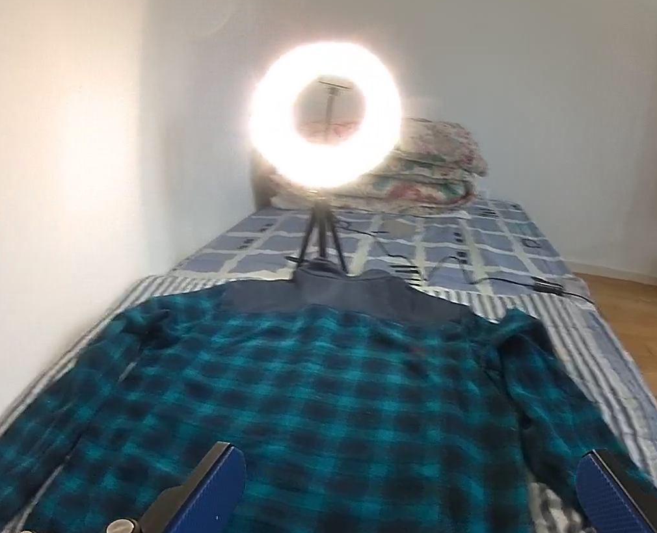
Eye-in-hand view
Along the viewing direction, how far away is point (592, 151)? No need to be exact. about 156 centimeters
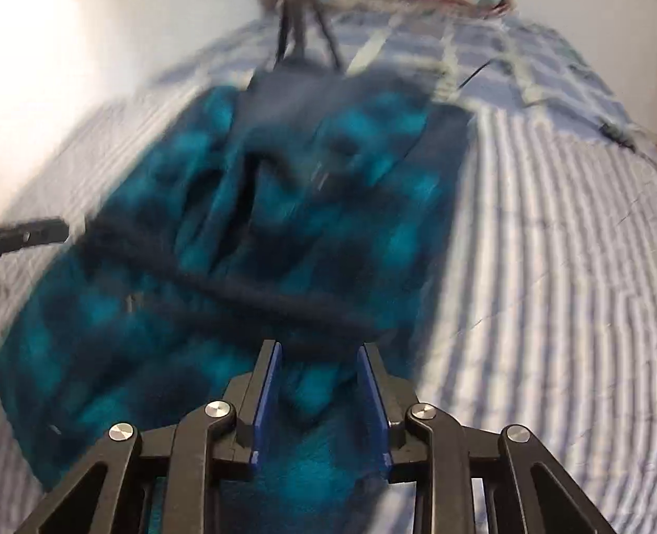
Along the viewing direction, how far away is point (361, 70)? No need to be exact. about 41 centimeters
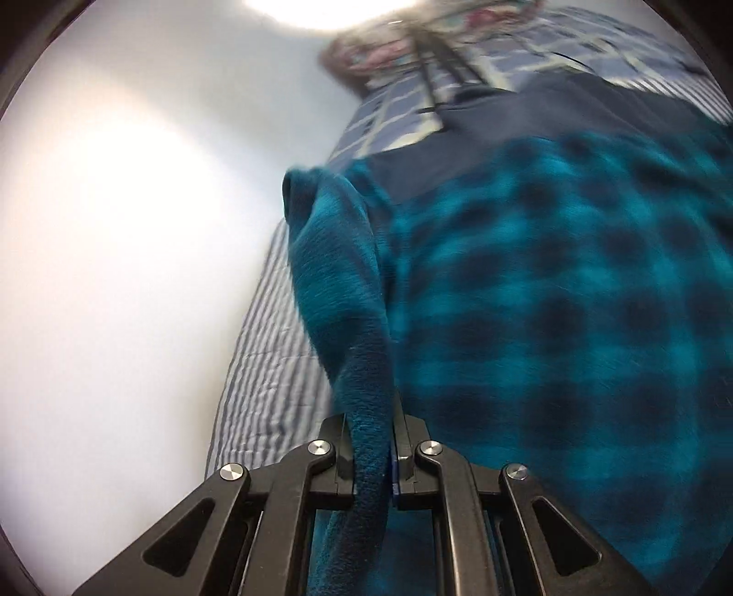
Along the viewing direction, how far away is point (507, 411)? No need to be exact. about 14 centimeters
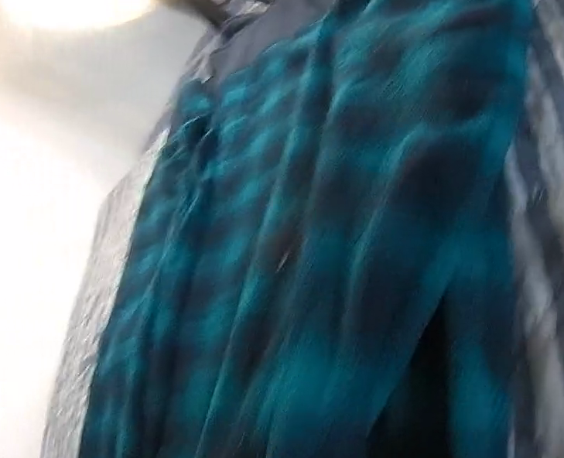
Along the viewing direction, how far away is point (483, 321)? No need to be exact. about 14 centimeters
